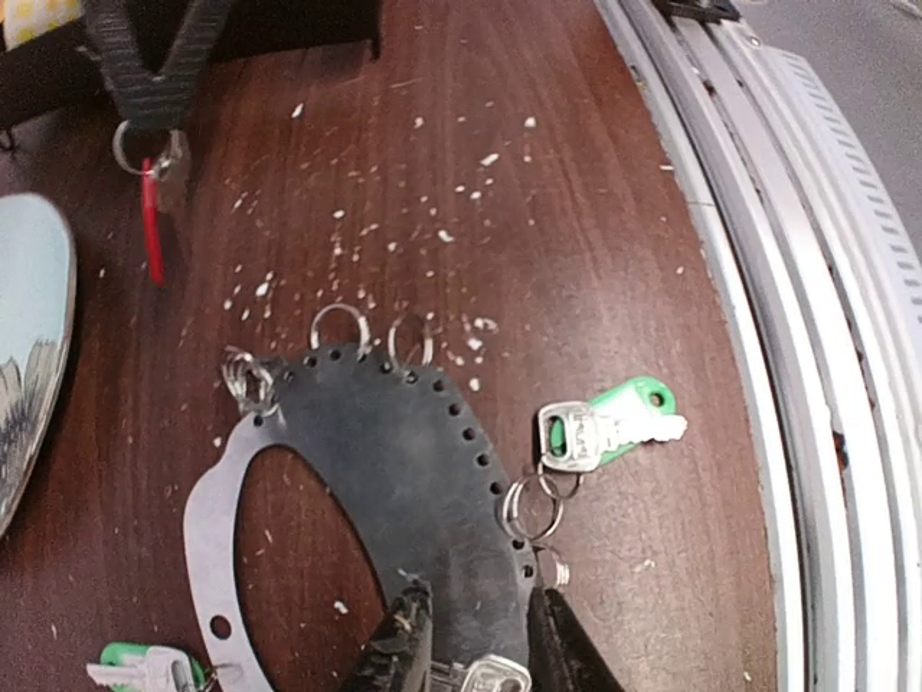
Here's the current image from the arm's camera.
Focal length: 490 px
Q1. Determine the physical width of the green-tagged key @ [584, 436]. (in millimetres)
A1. 22

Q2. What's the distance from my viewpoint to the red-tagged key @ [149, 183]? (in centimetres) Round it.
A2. 11

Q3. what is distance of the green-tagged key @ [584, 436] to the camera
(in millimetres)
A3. 159

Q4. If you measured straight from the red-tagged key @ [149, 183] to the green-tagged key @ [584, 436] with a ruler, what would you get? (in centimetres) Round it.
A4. 16

